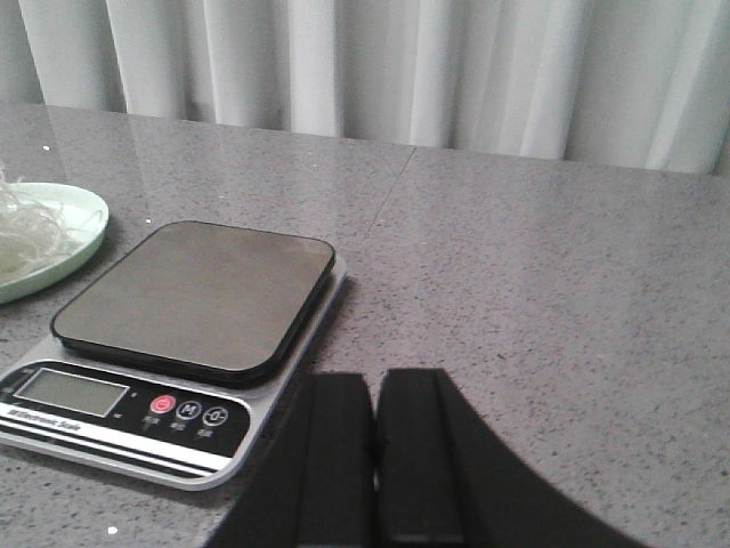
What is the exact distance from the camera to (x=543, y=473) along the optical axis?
28.4cm

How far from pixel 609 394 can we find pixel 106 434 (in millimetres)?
274

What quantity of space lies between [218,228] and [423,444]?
355mm

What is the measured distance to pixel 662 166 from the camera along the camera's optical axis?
63.1 centimetres

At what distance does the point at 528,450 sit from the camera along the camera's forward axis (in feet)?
0.971

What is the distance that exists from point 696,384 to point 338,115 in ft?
1.620

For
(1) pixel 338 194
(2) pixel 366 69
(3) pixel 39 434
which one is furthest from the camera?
(2) pixel 366 69

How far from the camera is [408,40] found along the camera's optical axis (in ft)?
2.143

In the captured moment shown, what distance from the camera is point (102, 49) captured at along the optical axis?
30.39 inches

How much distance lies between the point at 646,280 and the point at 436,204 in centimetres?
19.5

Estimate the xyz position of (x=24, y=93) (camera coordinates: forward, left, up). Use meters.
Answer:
(0.839, 0.499, 0.248)

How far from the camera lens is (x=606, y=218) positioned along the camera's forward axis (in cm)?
52.6

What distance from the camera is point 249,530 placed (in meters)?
0.068

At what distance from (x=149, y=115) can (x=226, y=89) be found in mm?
126

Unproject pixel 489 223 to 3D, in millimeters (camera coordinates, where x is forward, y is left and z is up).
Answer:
(514, -117, 34)

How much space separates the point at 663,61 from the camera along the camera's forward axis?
0.600 m

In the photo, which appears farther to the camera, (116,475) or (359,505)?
(116,475)

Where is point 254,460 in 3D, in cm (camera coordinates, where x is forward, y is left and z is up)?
(28.6, 5.4, -10.1)

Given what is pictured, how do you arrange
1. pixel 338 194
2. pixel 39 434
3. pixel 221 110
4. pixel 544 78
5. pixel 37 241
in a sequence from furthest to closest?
1. pixel 221 110
2. pixel 544 78
3. pixel 338 194
4. pixel 37 241
5. pixel 39 434

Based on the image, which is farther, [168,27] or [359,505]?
[168,27]

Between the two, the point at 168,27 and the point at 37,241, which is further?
the point at 168,27

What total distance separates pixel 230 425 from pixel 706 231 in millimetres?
450

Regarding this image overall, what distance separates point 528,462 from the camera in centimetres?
28.9
